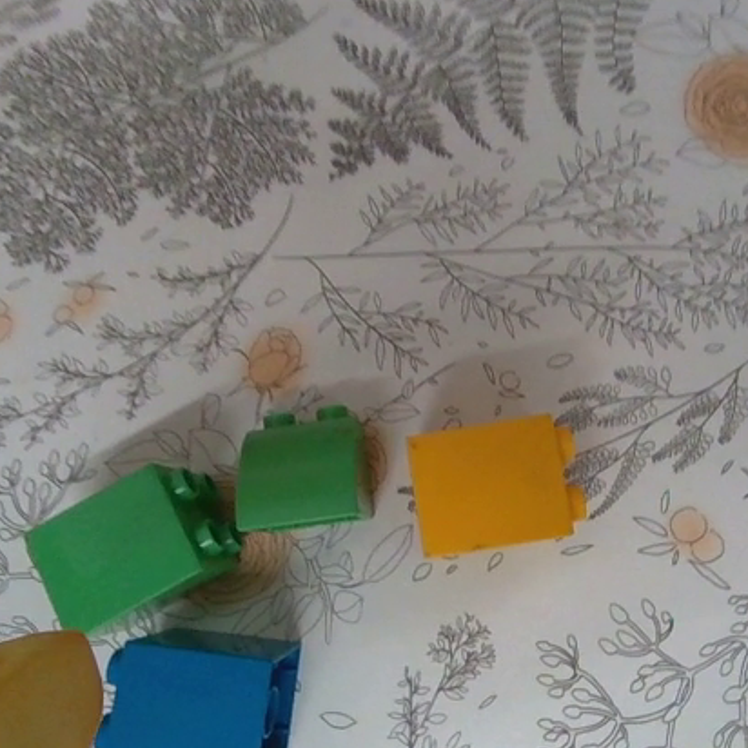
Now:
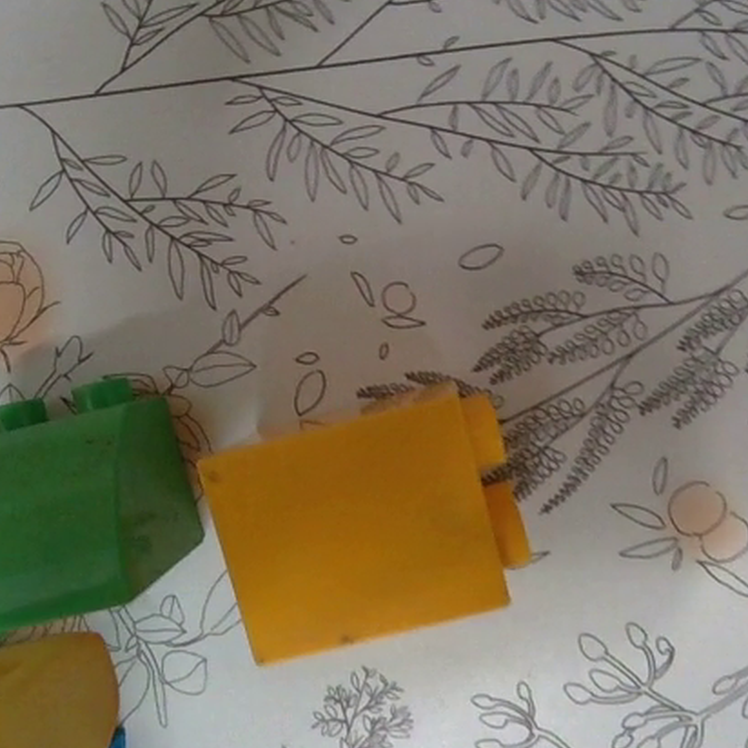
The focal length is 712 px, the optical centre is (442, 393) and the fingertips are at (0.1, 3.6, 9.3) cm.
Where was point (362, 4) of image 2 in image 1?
[501, 222]
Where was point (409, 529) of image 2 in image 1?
[519, 486]
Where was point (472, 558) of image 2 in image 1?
[554, 508]
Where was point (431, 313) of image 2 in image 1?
[528, 390]
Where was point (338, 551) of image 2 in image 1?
[479, 492]
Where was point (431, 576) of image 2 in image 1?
[530, 514]
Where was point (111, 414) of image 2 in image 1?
[346, 419]
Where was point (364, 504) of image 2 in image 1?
[495, 469]
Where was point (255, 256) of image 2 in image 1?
[427, 349]
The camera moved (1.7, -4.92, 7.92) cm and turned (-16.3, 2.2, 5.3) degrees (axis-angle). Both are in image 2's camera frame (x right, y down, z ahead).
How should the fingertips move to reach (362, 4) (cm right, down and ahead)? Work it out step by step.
Same point in image 1: (501, 222)
Lens distortion: small
Corrected for the turn = (501, 222) rotated by (16.3, -2.2, -5.3) degrees = (451, -18)
Disparity in x = 451 - 362 = 89 px
Pixels from centre = 451 - 442 = 9 px
Depth = (focal length × move right - pixels from centre × move ahead) / disparity = (712 × 1.7 - 9 × 7.92) / 89 = (1210.4 - 71.28) / 89 = 1139.12 / 89 = 12.8 cm
Right of the camera = (x - centre x) × depth / focal length = (362 - 442) × 12.8 / 712 = -1.4 cm
Down from the camera = (y - centre y) × depth / focal length = (4 - 393) × 12.8 / 712 = -7.0 cm
From the fingertips = (right, down, depth) - fingertips = (-1.4, -7.0, 12.8) - (0.1, 3.6, 9.3) = (-1.5, -10.6, 3.5) cm
Between the fingers? no
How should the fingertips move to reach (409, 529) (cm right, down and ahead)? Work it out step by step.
Same point in image 1: (519, 486)
Lens distortion: small
Corrected for the turn = (519, 486) rotated by (16.3, -2.2, -5.3) degrees = (490, 276)
Disparity in y = 276 - 529 = -253 px
Pixels from centre = 276 - 393 = -117 px
Depth = (focal length × move down - pixels from centre × move ahead) / disparity = (712 × (-4.92) - (-117) × 7.92) / (-253) = (-3503.04 - (-926.64)) / (-253) = -2576.4 / (-253) = 10.2 cm
Right of the camera = (x - centre x) × depth / focal length = (409 - 442) × 10.2 / 712 = -0.5 cm
Down from the camera = (y - centre y) × depth / focal length = (529 - 393) × 10.2 / 712 = 1.9 cm
From the fingertips = (right, down, depth) - fingertips = (-0.5, 1.9, 10.2) - (0.1, 3.6, 9.3) = (-0.6, -1.7, 0.9) cm
Between the fingers? maybe
